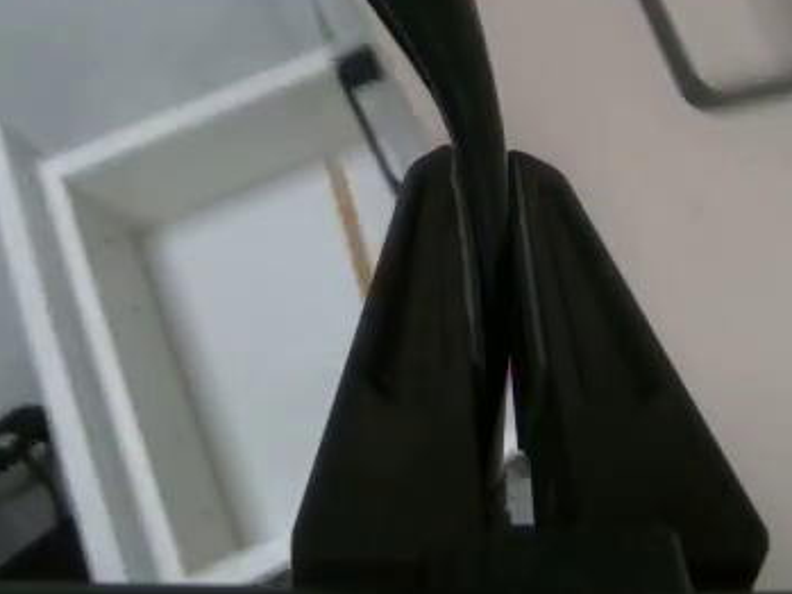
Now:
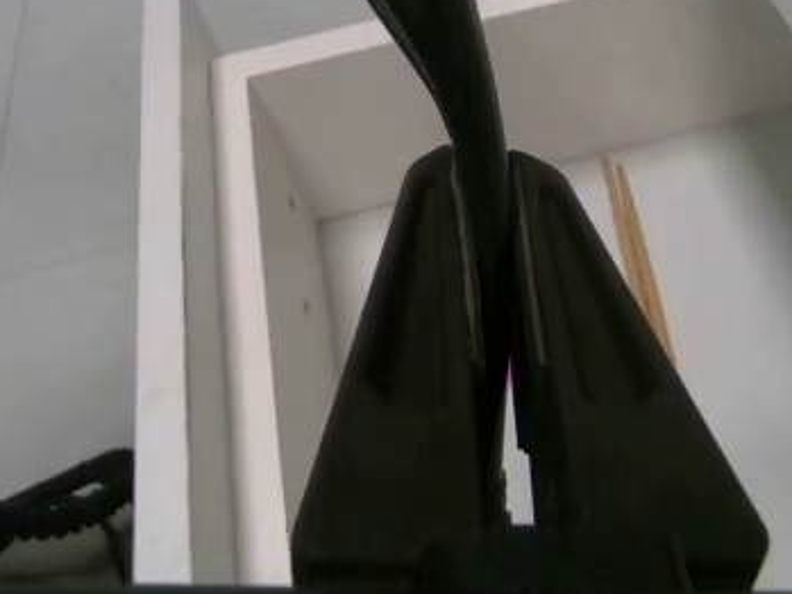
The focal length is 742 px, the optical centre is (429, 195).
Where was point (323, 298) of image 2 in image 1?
[150, 299]
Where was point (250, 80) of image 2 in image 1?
[65, 175]
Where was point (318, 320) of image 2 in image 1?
[150, 313]
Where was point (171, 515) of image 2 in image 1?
[87, 470]
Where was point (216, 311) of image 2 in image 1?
[82, 348]
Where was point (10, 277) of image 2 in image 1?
out of view
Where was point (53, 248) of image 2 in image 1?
out of view
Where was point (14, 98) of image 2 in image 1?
out of view
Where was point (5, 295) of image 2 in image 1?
out of view
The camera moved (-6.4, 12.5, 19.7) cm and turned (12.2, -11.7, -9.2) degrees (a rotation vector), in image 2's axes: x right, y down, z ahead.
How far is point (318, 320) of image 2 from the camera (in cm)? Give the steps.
Match in image 1: (150, 313)
Lens distortion: small
With the camera's turn undone = (150, 313) rotated by (-12.2, 11.7, 9.2) degrees = (276, 436)
Shift in y = 436 - 320 = 116 px
Pixels from centre = 436 - 195 = 241 px
Depth = (focal length * move down - pixels from centre * move ahead) / shift = (742 * 12.5 - 241 * 19.7) / 116 = (9275 - 4747.7) / 116 = 4527.3 / 116 = 39.0 cm
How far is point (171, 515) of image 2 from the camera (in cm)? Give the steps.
Match in image 1: (87, 470)
Lens distortion: small
With the camera's turn undone = (87, 470) rotated by (-12.2, 11.7, 9.2) degrees = (182, 587)
Shift in y = 587 - 515 = 72 px
Pixels from centre = 587 - 195 = 392 px
Depth = (focal length * move down - pixels from centre * move ahead) / shift = (742 * 12.5 - 392 * 19.7) / 72 = (9275 - 7722.4) / 72 = 1552.6 / 72 = 21.6 cm
